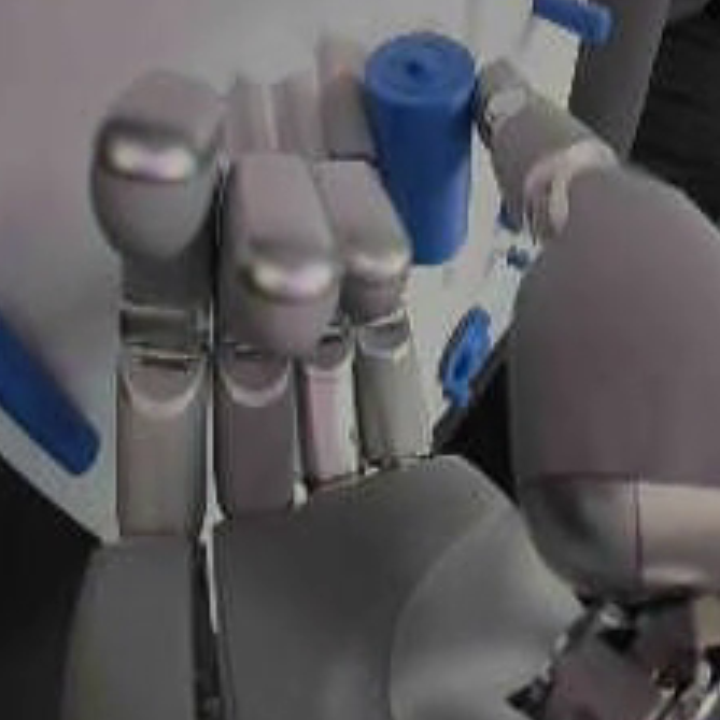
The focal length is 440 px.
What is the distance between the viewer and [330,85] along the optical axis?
0.406 feet

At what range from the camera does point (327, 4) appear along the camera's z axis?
4.69 inches

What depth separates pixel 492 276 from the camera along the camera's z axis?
0.336 m

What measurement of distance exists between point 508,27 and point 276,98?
0.462 feet

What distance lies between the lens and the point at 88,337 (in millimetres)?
125

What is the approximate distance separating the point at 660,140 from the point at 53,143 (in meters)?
1.677

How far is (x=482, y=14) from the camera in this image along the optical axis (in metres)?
0.166

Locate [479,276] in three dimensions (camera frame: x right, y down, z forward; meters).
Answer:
(0.090, -0.049, 0.315)

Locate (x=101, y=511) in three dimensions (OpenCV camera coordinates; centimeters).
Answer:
(-10.7, 5.5, 16.6)

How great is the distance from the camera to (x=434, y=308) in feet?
0.923

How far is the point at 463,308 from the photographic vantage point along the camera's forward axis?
32.1cm

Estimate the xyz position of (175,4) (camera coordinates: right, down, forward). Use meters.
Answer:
(-0.052, -0.070, 0.091)

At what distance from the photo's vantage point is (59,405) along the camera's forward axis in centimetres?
11.4

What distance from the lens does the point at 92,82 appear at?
89mm
